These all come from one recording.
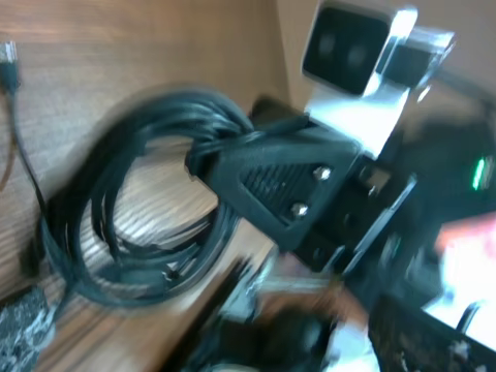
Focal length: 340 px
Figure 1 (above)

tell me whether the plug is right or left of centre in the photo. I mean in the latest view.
left

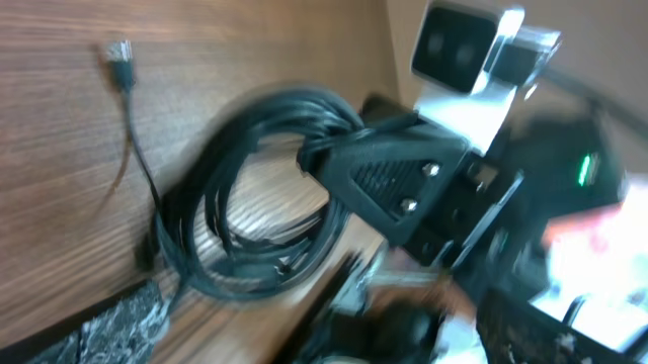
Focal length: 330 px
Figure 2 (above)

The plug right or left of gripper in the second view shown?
left

